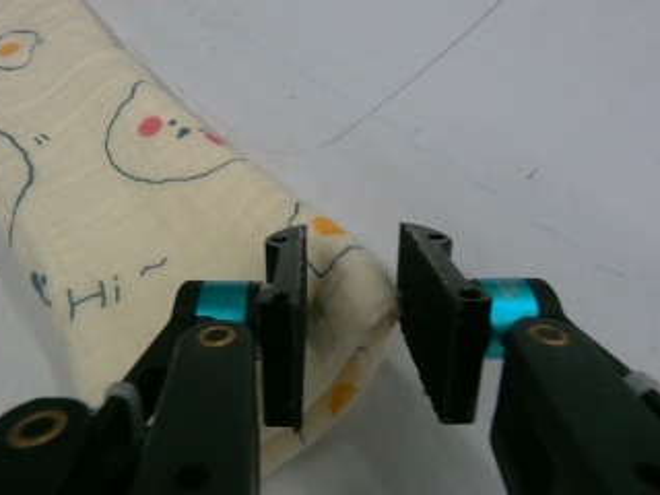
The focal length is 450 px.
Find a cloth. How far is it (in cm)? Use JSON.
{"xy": [135, 211], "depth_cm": 12.9}
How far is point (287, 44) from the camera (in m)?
0.182
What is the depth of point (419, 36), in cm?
16.8
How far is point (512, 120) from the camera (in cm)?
14.2
